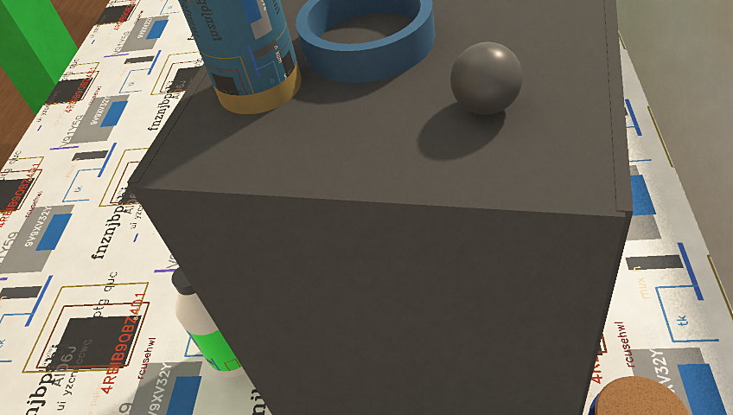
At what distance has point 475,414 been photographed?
0.490m

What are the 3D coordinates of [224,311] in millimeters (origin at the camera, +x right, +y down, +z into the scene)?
(-104, 76, 451)

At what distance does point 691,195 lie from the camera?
1.223 metres

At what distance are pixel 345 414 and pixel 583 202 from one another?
1.101 ft

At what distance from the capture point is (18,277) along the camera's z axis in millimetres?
857

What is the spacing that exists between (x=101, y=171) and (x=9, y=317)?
273mm

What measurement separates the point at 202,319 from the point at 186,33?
2.648ft

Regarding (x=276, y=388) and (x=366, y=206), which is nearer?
(x=366, y=206)

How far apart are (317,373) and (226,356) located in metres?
0.207

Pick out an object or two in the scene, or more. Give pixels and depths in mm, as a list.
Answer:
- ball (486, 78): 325 mm

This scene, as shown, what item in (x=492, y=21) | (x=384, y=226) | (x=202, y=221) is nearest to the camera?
(x=384, y=226)

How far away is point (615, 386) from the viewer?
527 mm

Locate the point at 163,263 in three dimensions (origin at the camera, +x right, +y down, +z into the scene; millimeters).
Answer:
(-275, 76, 834)

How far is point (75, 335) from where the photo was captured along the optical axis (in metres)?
0.775

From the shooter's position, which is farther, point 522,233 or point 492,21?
point 492,21

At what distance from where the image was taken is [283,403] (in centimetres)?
56.1

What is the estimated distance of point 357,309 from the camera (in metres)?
0.408

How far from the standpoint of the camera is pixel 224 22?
13.43 inches
